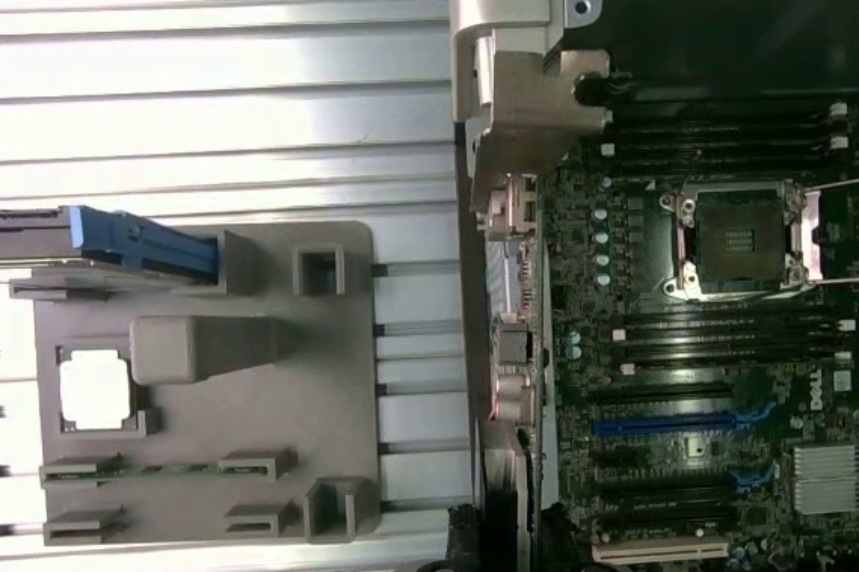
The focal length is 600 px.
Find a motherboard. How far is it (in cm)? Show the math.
Location: (746, 254)
Edges: (743, 104), (754, 566)
Size in the image = sqrt((754 - 743)^2 + (566 - 104)^2) = 462 px
Physical size: about 30.3 cm
Distance from the camera = focal length * physical size / size in the image = 600 * 30.3 / 462 = 39.4 cm
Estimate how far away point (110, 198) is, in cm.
39.1
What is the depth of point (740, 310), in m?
0.386
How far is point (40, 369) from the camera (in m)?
0.385
